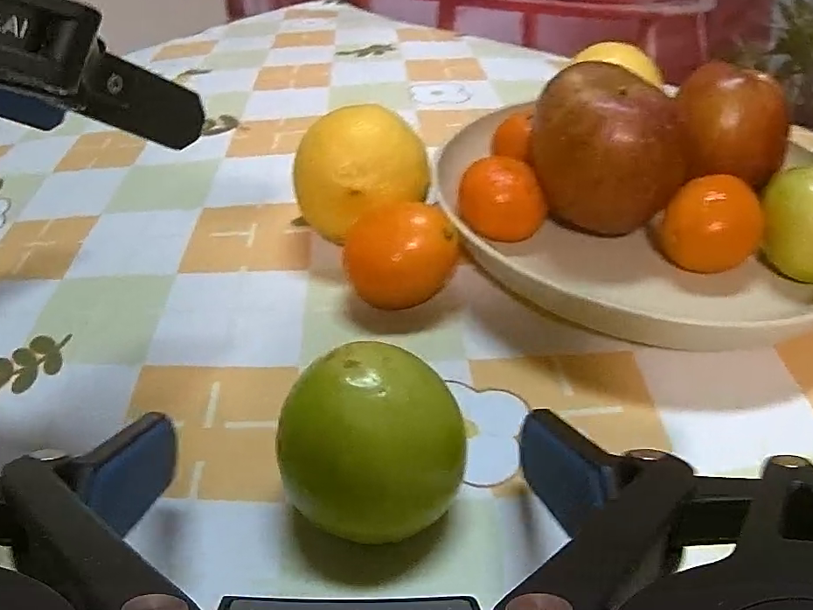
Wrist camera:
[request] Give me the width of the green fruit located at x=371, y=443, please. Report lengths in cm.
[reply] 4 centimetres
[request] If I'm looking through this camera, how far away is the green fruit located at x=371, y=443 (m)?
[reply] 0.13 metres
